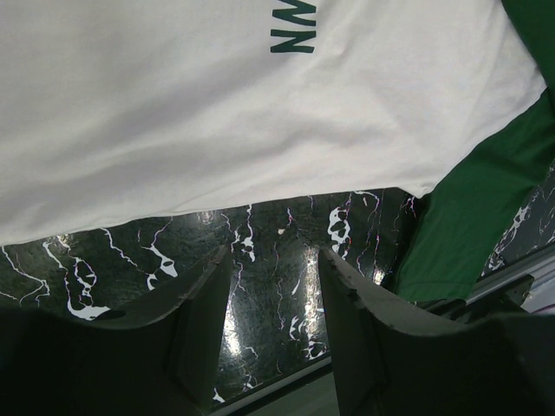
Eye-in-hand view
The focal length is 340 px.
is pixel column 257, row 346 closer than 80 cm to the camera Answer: yes
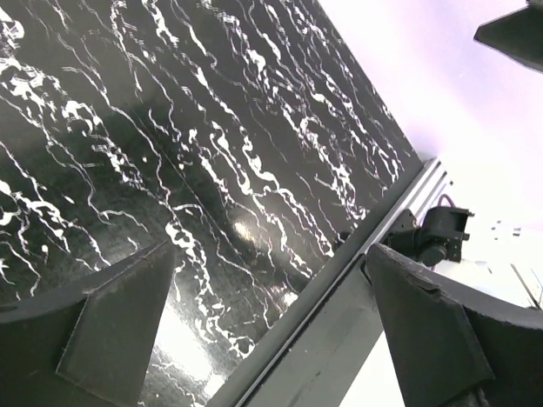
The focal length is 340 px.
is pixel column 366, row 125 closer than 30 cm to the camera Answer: no
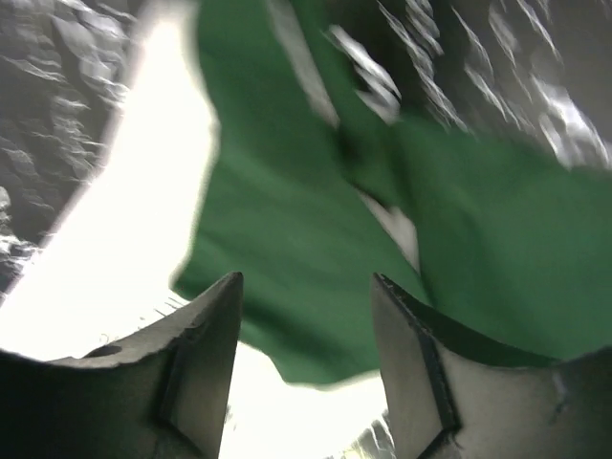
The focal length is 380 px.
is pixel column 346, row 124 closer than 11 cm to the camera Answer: no
